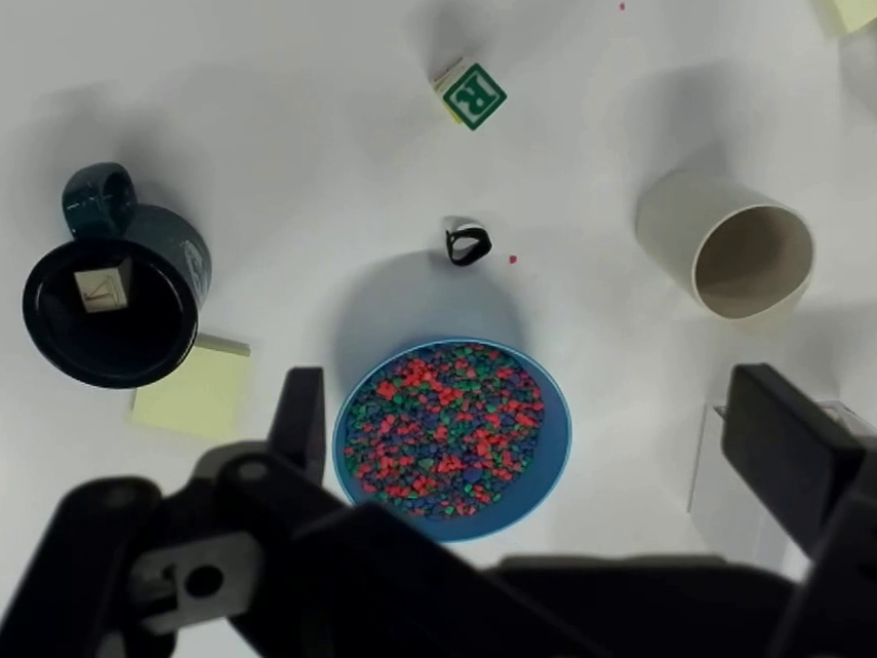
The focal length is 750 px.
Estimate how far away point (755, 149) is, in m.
0.546
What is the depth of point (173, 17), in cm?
48.9
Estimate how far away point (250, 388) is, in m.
0.603
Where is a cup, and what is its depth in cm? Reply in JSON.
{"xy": [718, 259], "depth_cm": 55.5}
